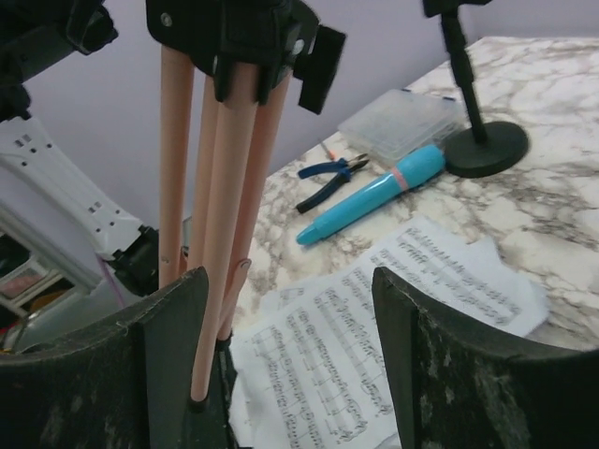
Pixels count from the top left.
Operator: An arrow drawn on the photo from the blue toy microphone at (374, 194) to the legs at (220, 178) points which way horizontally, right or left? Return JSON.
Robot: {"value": "left"}
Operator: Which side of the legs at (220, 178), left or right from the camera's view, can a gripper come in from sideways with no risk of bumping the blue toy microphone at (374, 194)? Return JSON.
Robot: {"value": "left"}
